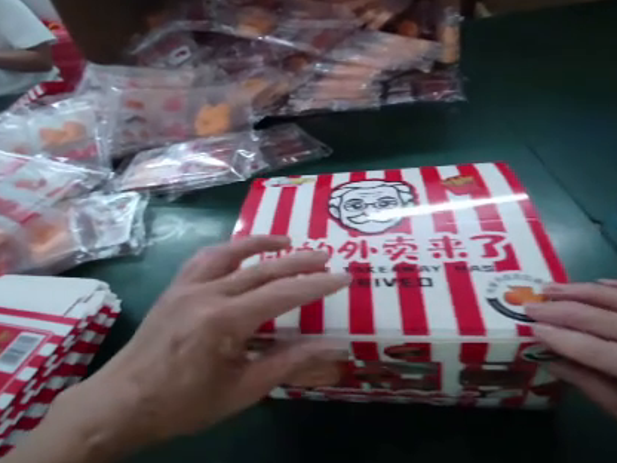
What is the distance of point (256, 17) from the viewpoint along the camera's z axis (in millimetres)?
851

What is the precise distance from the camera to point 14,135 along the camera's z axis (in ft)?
2.403

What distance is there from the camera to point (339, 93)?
2.526 ft

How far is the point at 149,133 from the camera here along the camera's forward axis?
70.2cm

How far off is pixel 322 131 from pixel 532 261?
23.90 inches

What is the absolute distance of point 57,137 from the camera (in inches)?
27.33

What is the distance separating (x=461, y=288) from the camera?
279mm

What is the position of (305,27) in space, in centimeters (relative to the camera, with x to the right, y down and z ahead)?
(-0.7, -47.8, 78.2)

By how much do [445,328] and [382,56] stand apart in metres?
0.651

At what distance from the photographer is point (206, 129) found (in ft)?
2.283

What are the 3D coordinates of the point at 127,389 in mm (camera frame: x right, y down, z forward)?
(-81, 92, 210)

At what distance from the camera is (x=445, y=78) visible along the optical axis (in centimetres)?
78.1

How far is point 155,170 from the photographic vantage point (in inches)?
26.18

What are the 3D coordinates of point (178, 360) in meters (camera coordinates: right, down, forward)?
(-0.058, 0.075, 0.210)
